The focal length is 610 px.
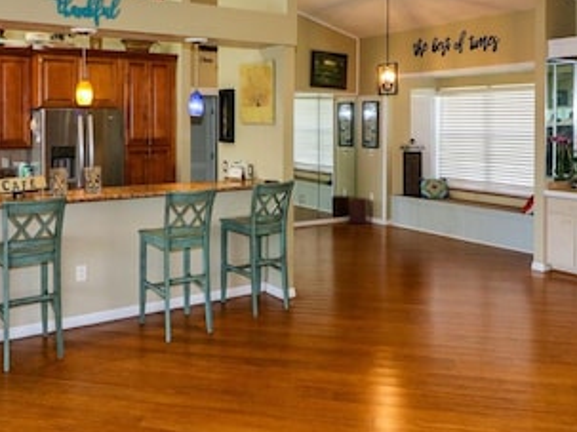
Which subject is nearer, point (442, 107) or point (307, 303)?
point (307, 303)

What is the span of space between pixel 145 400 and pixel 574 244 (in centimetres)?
459

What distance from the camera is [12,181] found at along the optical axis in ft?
14.2

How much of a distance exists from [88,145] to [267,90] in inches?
91.4

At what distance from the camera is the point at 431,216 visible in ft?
27.4

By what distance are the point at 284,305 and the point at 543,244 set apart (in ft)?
9.76

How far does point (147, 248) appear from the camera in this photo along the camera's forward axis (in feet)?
15.5

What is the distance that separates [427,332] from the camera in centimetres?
452

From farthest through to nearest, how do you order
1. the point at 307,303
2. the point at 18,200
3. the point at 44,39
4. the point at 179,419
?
the point at 44,39 → the point at 307,303 → the point at 18,200 → the point at 179,419

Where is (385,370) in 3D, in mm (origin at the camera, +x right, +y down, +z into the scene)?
(582, 919, 3815)

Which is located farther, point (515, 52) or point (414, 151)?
point (414, 151)

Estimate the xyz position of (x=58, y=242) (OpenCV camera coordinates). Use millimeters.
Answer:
(-1489, 164, 3890)

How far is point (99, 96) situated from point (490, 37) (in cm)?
469

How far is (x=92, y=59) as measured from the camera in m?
6.57

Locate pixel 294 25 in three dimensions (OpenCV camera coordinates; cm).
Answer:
(4, -163, 503)

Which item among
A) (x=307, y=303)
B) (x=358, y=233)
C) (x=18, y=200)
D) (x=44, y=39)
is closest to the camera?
(x=18, y=200)

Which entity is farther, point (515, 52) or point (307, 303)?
point (515, 52)

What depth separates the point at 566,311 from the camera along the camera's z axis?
16.7 feet

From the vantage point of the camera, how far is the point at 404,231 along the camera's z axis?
8.52m

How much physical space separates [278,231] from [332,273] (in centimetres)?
138

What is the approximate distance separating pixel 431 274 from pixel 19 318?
381cm

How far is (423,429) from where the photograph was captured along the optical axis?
10.2 ft

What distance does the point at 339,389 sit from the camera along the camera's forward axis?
11.6 feet
